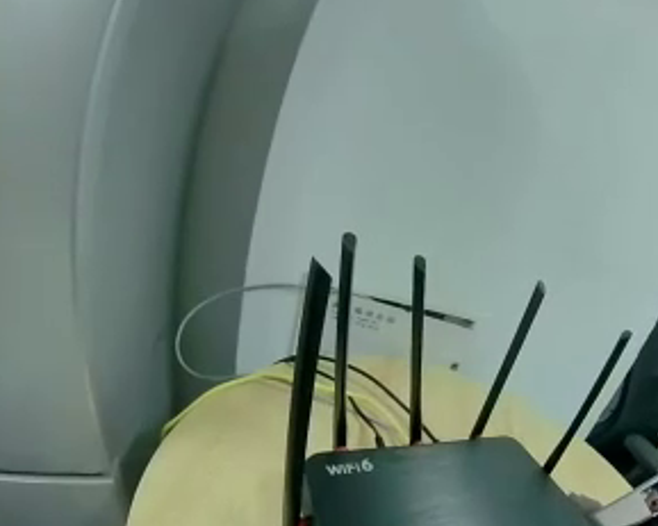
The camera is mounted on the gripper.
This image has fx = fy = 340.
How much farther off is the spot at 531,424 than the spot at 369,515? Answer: 21.3 centimetres
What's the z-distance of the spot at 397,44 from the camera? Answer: 48.7 centimetres
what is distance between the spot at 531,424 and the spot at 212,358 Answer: 60.1 centimetres
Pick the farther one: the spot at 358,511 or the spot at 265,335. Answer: the spot at 265,335
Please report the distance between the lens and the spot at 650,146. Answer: 48.6 centimetres
